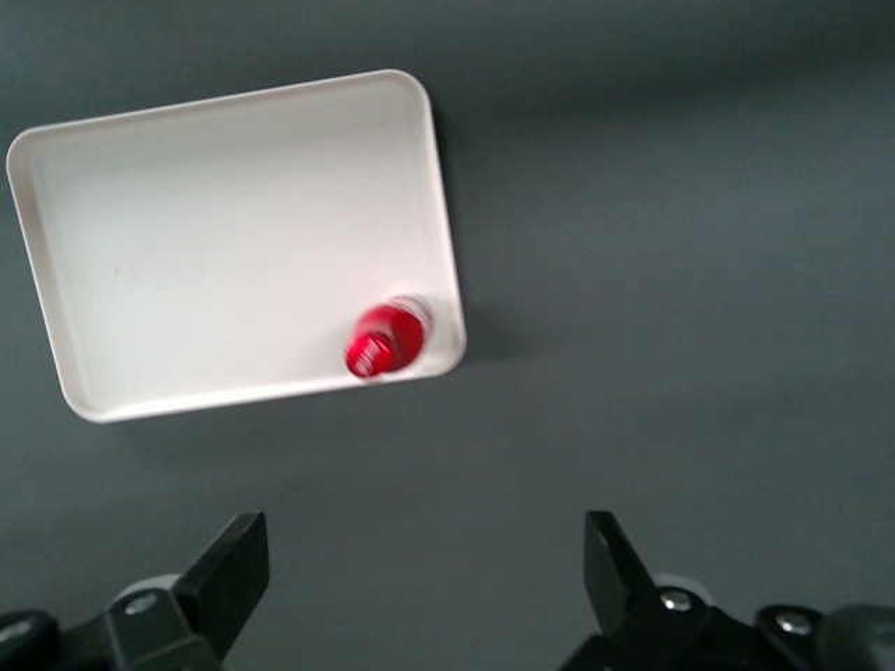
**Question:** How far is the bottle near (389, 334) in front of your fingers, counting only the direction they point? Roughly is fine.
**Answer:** ~21 cm

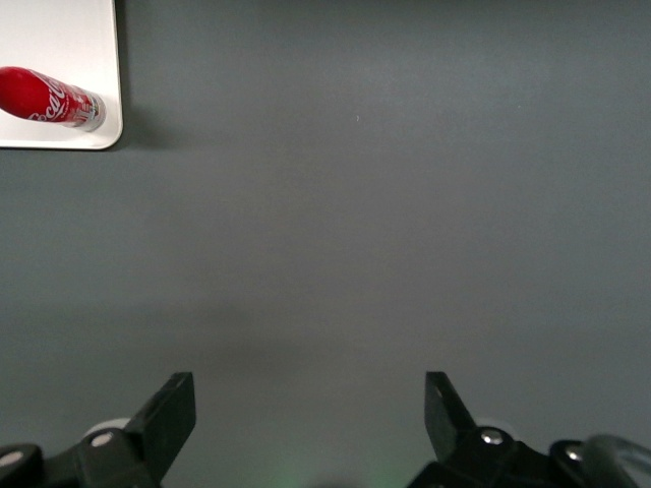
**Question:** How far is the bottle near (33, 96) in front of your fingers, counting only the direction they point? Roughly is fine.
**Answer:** ~24 cm

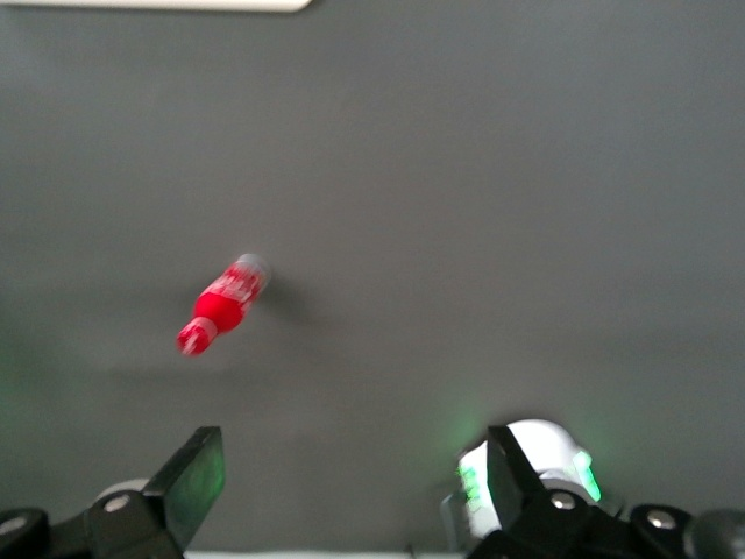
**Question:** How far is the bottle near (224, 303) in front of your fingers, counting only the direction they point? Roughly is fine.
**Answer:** ~34 cm

